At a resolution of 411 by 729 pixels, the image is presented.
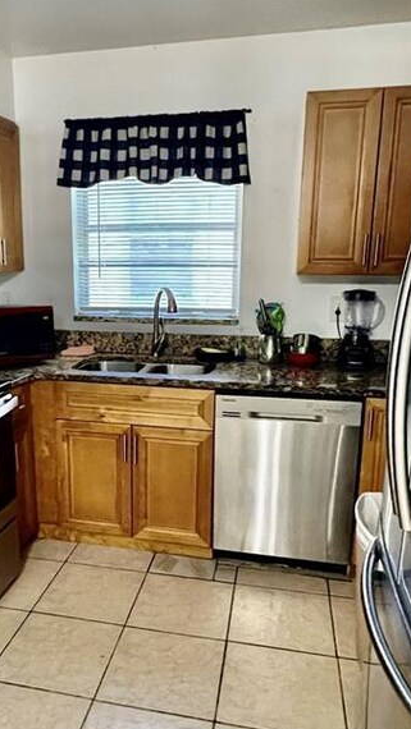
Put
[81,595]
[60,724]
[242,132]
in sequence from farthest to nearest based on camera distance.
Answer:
[242,132] > [81,595] > [60,724]

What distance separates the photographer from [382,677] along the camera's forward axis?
1.45 m

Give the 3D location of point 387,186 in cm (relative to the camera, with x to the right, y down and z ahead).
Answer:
(80, -79, 275)

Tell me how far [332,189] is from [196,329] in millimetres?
989

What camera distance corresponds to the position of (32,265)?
3.36 m

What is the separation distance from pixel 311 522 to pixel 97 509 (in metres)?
1.04

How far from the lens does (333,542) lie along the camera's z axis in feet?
8.81

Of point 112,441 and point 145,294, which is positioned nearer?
point 112,441

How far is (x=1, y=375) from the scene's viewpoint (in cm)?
266

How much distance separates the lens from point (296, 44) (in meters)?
3.01

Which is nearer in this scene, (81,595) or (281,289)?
(81,595)

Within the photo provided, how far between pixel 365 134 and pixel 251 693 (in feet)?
7.77

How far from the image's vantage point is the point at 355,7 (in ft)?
8.88

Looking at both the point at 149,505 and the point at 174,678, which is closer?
the point at 174,678

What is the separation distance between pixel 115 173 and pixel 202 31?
2.59 feet

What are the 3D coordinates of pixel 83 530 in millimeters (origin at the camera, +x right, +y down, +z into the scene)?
(-638, 865, 2885)

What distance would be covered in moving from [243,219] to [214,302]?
468 millimetres

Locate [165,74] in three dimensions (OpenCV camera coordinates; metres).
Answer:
(-0.23, -1.52, 3.12)

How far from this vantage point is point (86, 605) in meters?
2.39

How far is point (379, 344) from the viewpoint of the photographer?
310cm

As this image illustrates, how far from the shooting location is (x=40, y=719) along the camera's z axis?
1.78m

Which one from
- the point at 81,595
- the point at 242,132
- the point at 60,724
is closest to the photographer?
the point at 60,724

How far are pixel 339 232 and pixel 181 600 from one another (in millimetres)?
1848
